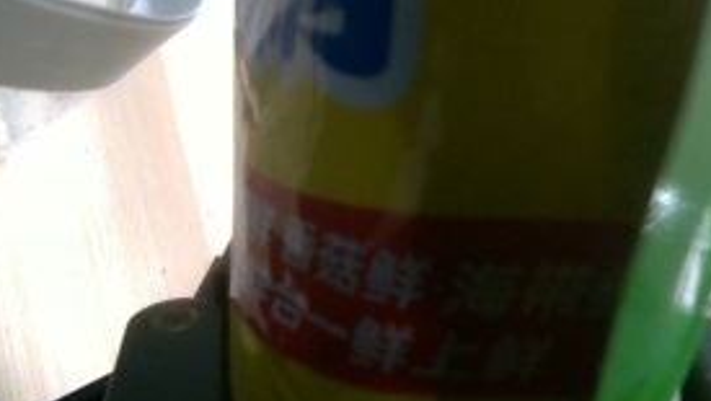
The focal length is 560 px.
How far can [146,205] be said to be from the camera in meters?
0.242

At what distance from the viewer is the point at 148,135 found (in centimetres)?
25.4

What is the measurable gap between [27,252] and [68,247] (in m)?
0.015

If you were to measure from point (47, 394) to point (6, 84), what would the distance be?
109mm

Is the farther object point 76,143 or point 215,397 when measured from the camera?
point 76,143

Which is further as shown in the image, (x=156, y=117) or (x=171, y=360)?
(x=156, y=117)

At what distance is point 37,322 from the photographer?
0.192 m

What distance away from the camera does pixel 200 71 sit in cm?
29.3

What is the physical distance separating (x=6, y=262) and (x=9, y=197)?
23 millimetres

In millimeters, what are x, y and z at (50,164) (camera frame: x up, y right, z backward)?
(14, -114, -211)

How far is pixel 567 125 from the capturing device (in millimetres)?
47

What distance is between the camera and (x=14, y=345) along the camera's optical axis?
0.604 ft

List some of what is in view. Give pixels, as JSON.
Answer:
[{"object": "pouch", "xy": [464, 195]}]

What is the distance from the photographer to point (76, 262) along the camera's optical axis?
20.9 cm

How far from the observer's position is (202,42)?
0.984ft

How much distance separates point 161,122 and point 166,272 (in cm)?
7.1

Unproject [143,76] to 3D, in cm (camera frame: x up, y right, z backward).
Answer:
(5.8, -9.8, -26.1)

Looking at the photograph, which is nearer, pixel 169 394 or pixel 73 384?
pixel 169 394
